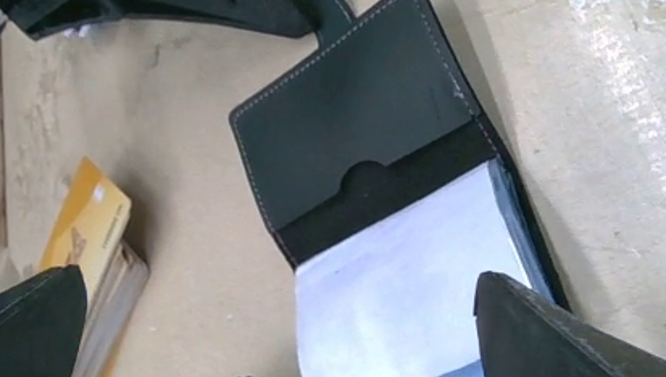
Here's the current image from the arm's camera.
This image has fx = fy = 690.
Measured from the camera, the closer of the point at [299, 318] and the point at [173, 186] is the point at [299, 318].
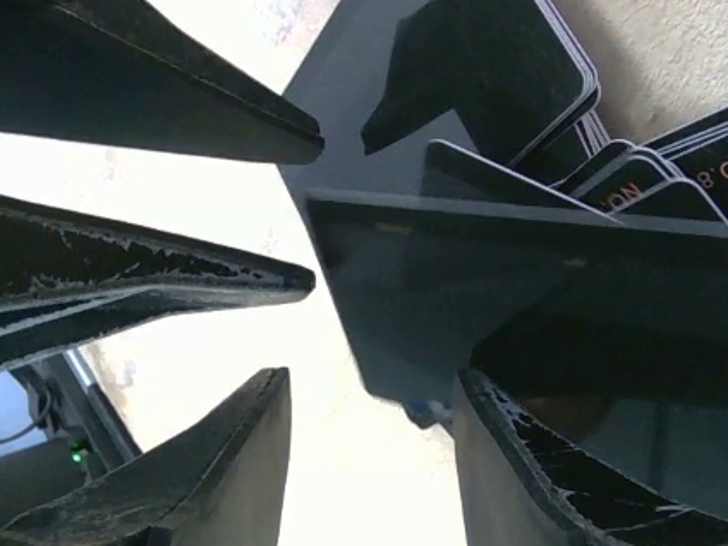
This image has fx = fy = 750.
Measured from the camera, the closer of the point at [412, 141] and the point at [81, 292] is the point at [81, 292].
